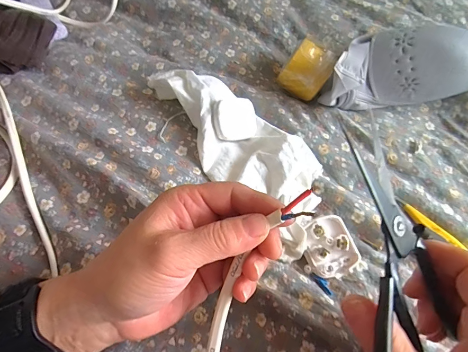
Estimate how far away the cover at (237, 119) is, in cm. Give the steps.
Endpoints: (212, 119), (256, 119)
Real size ≈ 4.9 cm
Size in the image = 256 - 212 = 44 px
Focal length ≈ 320 px
Depth = focal length · real size / size in the image = 320 · 4.9 / 44 = 35.6 cm
